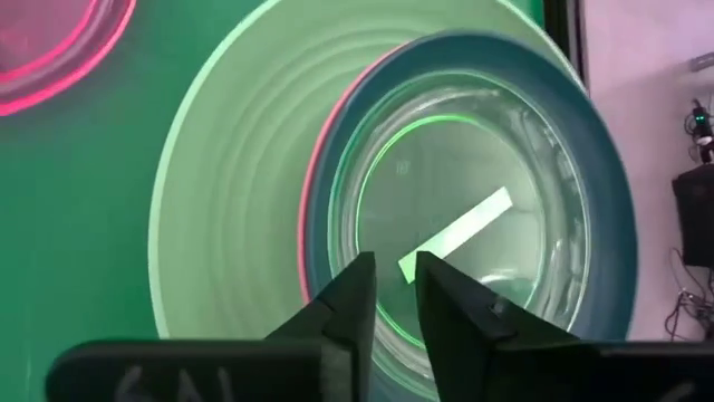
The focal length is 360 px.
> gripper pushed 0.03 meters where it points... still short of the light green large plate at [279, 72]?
yes
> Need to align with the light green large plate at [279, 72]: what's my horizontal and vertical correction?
Just 0.044 meters left and 0.054 meters up.
